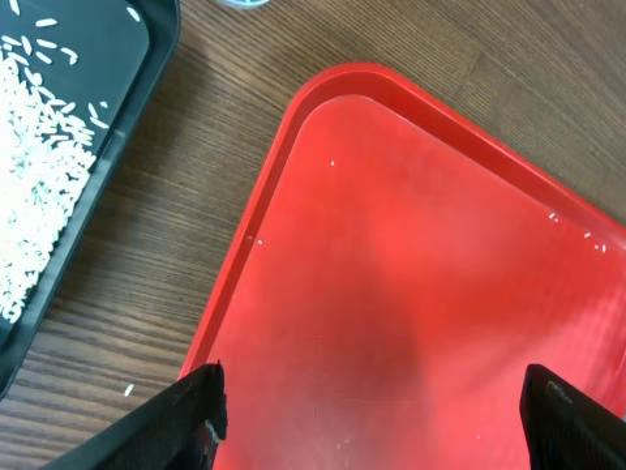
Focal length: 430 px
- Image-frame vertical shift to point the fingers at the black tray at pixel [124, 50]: up
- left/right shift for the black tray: left: 10.6cm
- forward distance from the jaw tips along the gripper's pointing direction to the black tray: 12.3cm
